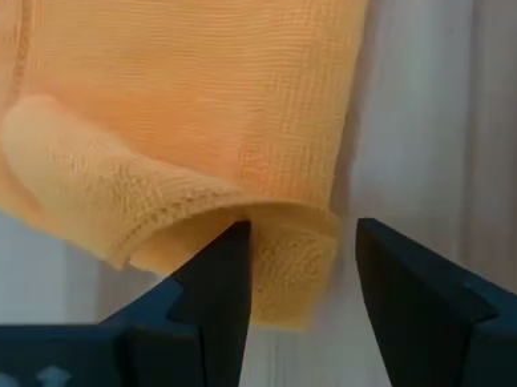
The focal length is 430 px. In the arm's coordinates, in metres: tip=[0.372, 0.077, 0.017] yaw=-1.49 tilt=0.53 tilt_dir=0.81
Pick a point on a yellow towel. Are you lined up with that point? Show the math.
Yellow towel: pixel (138, 124)
Going straight down, the gripper lands at: (315, 233)
Offset right in the image ≈ -0.061 m
Offset up in the image ≈ 0.034 m
Image right, in the arm's axes = (cos(yaw), sin(yaw)) = (cos(-1.49), sin(-1.49)) = (0.081, -0.997)
Image up, in the arm's axes = (-sin(yaw), cos(yaw)) = (0.997, 0.081)
Move = offset right × image right + offset up × image up = -0.061 × (0.081, -0.997) + 0.034 × (0.997, 0.081) = (0.029, 0.064) m
New position = tip + move = (0.372, 0.077) + (0.029, 0.064) = (0.401, 0.141) m
Distance to move = √(0.029² + 0.064²) = 0.070 m
Lined up (within 0.02 m)? 0.070 ≥ 0.02, so no
